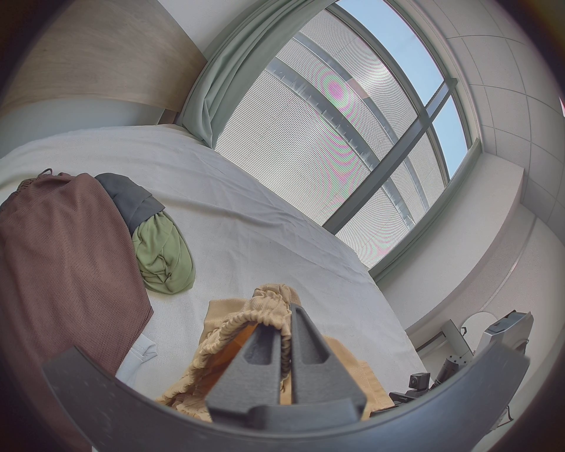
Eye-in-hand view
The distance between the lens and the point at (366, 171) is one hundred thirty-one centimetres.
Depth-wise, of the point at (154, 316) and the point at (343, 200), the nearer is the point at (154, 316).
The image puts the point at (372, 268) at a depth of one hundred seventy-six centimetres.
